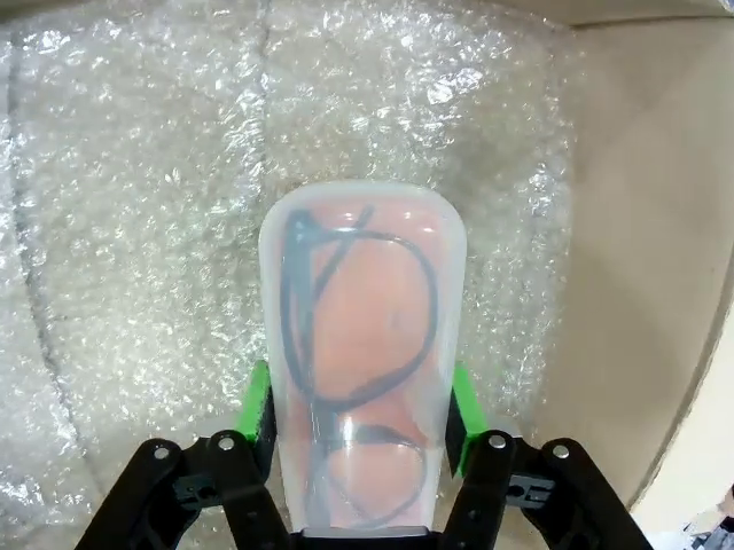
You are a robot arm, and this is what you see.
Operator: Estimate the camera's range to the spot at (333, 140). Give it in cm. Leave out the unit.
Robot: 13.4
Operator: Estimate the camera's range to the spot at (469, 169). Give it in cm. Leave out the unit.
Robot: 15.2
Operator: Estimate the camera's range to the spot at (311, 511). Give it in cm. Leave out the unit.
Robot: 12.9
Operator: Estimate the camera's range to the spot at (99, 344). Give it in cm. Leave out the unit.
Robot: 13.1
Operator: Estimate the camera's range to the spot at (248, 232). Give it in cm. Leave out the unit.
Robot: 13.6
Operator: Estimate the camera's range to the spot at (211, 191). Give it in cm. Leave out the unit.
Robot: 12.7
